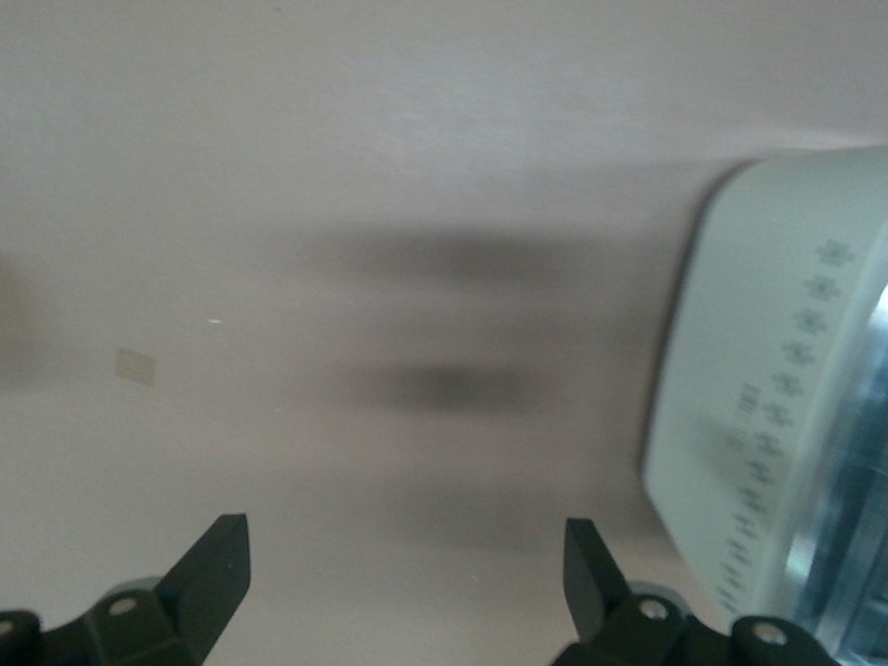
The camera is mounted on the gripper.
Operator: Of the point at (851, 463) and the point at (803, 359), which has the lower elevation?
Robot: the point at (803, 359)
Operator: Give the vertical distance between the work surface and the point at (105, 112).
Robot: about 0 millimetres
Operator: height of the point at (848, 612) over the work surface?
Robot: about 184 millimetres
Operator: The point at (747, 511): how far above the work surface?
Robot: about 142 millimetres
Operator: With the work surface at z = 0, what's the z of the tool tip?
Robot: about 210 millimetres
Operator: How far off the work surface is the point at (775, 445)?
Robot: about 148 millimetres
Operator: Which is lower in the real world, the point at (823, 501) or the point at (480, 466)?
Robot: the point at (480, 466)
